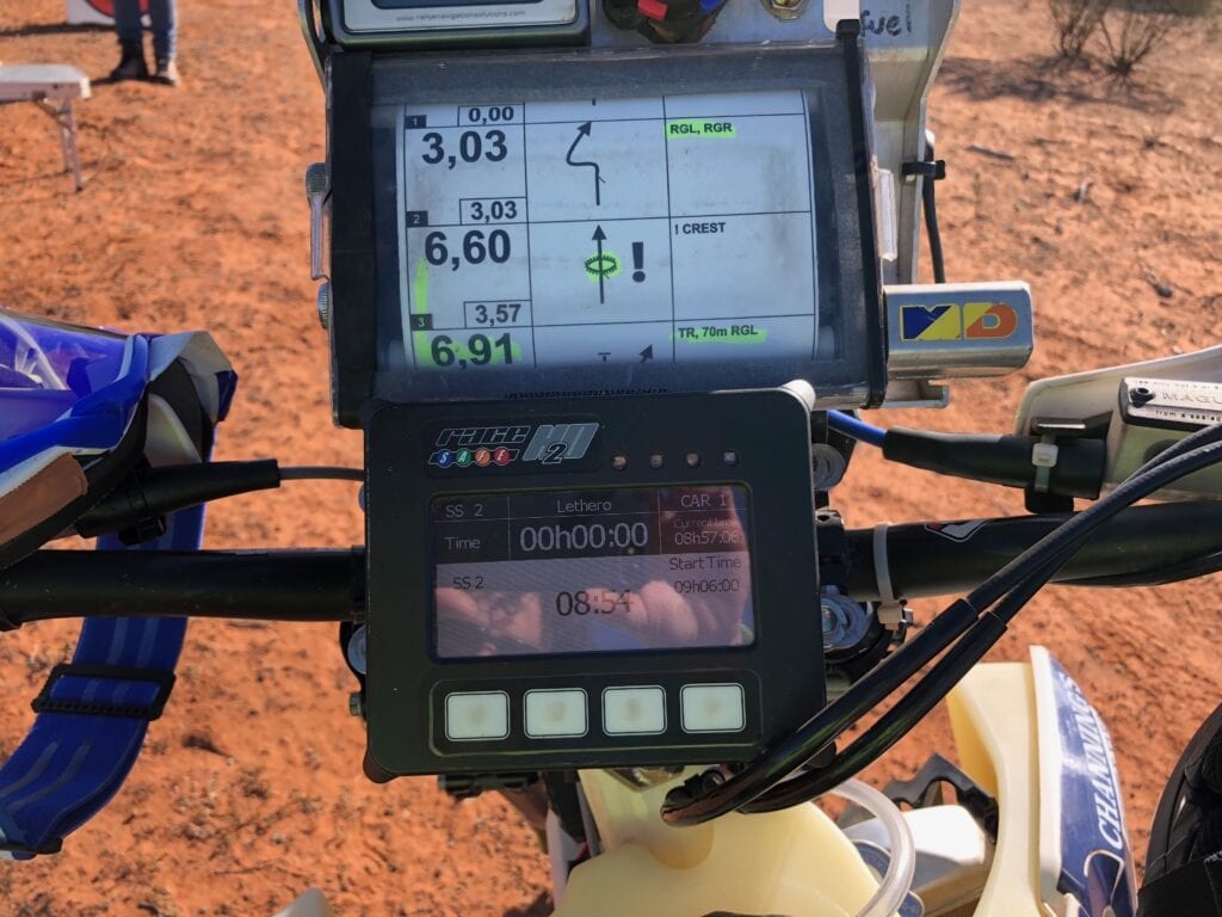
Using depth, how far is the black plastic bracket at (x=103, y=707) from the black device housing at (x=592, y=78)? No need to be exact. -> about 13 in
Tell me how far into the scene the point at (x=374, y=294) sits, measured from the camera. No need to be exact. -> about 24 in
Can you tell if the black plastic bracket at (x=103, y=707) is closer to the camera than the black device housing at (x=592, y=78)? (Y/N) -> N
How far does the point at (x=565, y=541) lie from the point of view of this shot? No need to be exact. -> about 22 in
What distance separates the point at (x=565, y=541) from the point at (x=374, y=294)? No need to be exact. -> about 5 in
